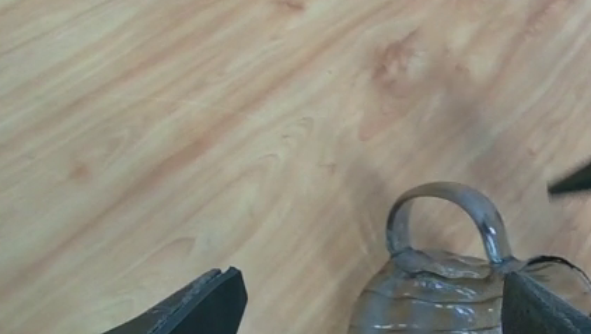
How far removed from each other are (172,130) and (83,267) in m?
0.074

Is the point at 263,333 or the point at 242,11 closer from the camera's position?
the point at 263,333

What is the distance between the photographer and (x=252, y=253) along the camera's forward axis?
0.287 metres

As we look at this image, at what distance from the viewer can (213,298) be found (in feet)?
0.423

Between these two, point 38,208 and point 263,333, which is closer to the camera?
point 38,208

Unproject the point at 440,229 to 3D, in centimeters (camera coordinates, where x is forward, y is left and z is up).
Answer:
(34.8, -8.5, -3.7)

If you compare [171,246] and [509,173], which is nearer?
[171,246]

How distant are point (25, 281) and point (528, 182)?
30.8 cm

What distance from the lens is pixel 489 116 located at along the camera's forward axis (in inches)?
15.71

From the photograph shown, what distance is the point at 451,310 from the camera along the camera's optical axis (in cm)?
26.5

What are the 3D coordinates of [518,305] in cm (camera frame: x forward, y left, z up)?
(12.5, -4.8, -3.0)

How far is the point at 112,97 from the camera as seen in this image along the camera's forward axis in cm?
27.9

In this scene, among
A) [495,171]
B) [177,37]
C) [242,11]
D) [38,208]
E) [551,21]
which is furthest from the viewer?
[551,21]

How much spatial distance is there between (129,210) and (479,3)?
29.2 cm

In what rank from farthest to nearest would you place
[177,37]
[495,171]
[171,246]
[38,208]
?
[495,171] → [177,37] → [171,246] → [38,208]

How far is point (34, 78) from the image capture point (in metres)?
0.265

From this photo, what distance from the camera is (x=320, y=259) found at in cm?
30.3

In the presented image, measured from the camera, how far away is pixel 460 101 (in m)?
0.388

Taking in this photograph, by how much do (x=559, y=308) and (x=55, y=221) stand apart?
0.202 meters

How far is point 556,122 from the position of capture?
0.436 m

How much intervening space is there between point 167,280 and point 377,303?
0.321 feet

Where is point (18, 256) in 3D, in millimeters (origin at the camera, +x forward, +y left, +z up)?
(241, 104, -35)

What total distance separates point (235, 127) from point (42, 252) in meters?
0.104
